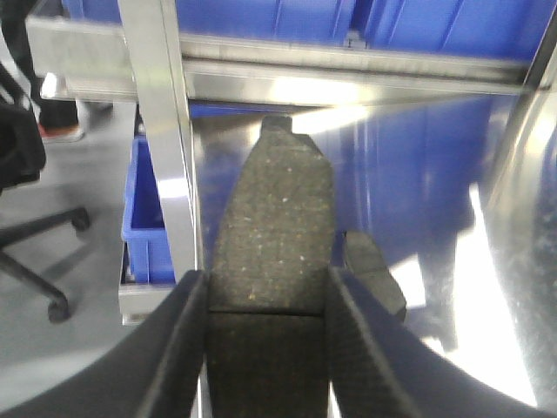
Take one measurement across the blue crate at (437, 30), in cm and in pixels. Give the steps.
Physical size ≈ 29.0 cm
Edges: (359, 30), (544, 30)
Apparent size = 544 - 359 = 185 px
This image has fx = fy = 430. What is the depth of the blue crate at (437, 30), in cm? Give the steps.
Distance = focal length · physical size / apparent size = 430 · 29.0 / 185 = 67.4 cm
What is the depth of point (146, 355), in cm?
7.5
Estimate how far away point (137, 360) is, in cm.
7.3
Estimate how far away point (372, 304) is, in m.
0.09
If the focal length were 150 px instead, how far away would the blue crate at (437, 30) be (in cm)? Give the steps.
Distance = focal length · physical size / apparent size = 150 · 29.0 / 185 = 23.5 cm
